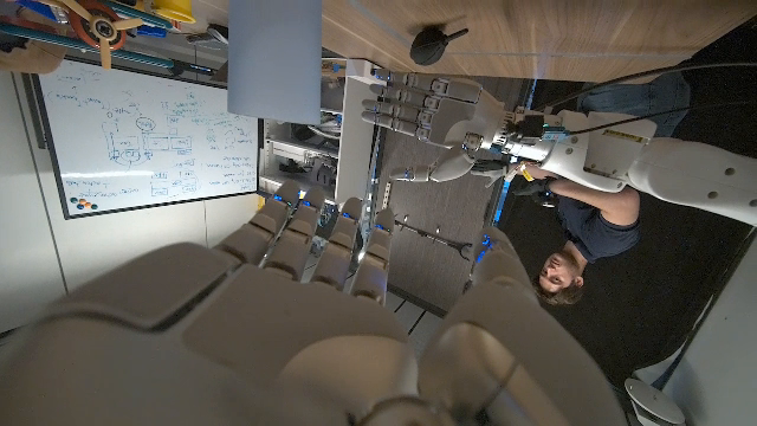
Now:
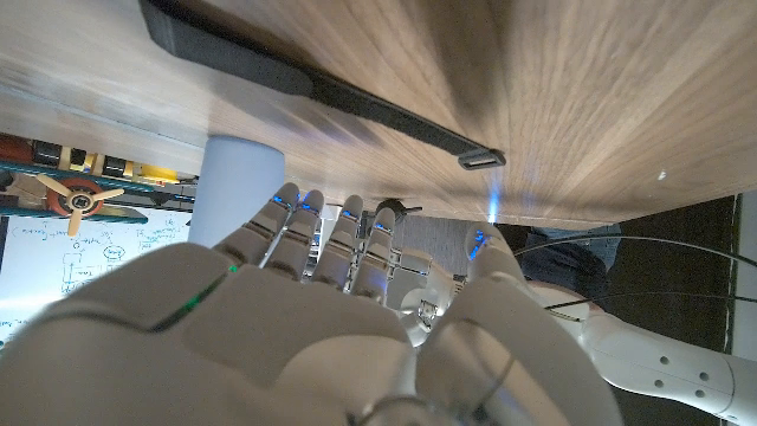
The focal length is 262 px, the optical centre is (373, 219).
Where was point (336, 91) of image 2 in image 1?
out of view
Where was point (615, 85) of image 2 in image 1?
out of view
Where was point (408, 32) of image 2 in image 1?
out of view
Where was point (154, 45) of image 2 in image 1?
out of view
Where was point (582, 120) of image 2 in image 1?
out of view
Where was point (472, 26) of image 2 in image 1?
out of view
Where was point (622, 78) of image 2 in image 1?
out of view
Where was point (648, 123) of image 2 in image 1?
out of view
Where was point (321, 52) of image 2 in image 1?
out of view
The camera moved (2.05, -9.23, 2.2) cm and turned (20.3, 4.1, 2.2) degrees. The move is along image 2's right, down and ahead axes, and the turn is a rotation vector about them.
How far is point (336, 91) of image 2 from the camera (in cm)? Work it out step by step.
Match in image 1: out of view, so can't triangulate
Depth by eye: about 12.4 cm
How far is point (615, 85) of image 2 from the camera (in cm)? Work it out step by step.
Match in image 1: out of view, so can't triangulate
Depth by eye: about 9.7 cm
